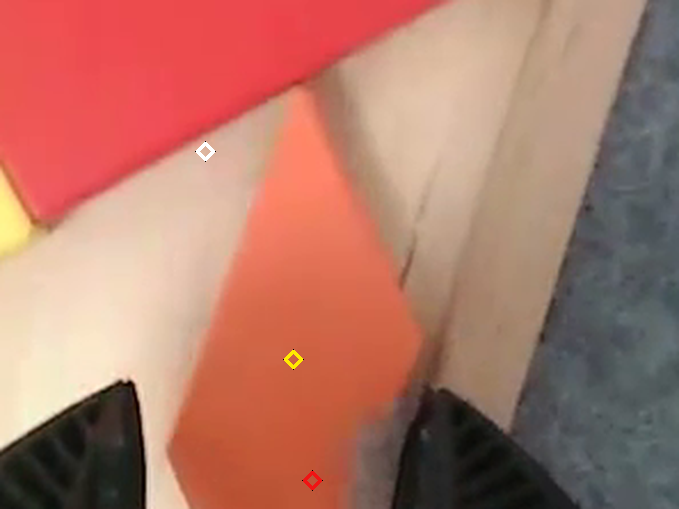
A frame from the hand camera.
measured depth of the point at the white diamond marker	138 mm
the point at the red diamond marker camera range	136 mm
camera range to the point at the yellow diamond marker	135 mm
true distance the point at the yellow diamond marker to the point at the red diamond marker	16 mm
